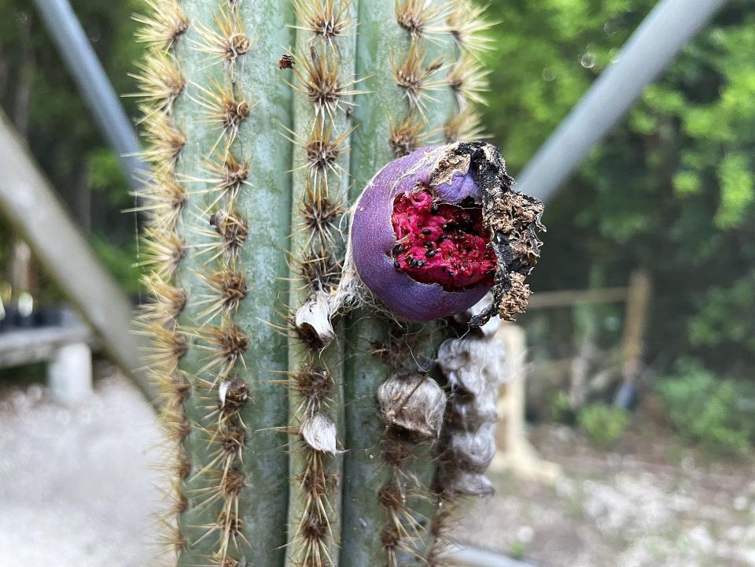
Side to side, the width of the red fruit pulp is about 25 millimetres.
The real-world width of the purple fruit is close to 43 millimetres.
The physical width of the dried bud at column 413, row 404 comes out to 16 millimetres.
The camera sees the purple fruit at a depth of 223 millimetres.
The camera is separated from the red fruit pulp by 222 millimetres.
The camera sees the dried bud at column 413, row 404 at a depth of 248 millimetres.
